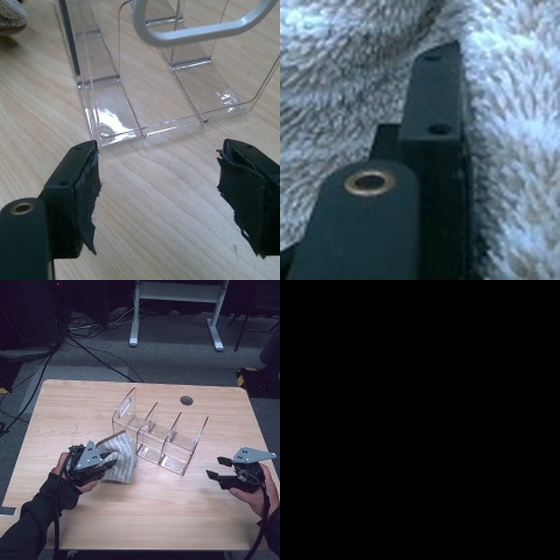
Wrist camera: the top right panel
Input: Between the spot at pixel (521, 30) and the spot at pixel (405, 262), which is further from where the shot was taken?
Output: the spot at pixel (521, 30)
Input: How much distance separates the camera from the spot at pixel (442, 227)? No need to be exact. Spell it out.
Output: eight centimetres
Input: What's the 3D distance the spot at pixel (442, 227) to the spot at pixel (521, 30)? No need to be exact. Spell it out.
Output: four centimetres
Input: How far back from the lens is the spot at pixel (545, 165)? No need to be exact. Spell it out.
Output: nine centimetres
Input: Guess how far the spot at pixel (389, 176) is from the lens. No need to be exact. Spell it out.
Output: eight centimetres
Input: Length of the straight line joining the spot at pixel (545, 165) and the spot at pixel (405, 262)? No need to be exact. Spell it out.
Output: four centimetres
